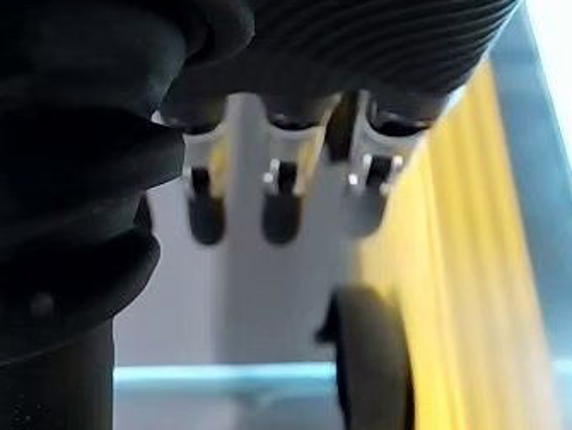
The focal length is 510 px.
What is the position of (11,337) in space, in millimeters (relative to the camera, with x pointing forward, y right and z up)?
(56, -32, -14)

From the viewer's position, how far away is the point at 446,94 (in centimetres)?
11.5

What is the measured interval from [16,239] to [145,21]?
2.8 cm

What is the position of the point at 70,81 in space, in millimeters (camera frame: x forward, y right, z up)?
(55, -23, 14)

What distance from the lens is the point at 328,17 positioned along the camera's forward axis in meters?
0.09

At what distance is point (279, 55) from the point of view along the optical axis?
9.6cm

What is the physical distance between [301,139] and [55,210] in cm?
10.8

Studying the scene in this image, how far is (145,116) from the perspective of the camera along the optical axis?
0.07 m

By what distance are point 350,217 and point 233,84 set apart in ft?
0.26

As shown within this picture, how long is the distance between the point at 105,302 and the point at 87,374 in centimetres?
1.3

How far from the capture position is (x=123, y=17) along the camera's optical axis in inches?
2.26

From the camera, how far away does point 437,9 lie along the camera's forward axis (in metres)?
0.09

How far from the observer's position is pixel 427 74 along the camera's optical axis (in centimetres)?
10.4

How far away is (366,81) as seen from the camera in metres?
0.10

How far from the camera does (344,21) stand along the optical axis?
89mm

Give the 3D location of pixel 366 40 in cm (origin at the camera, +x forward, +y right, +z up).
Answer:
(9.4, 1.3, 2.8)
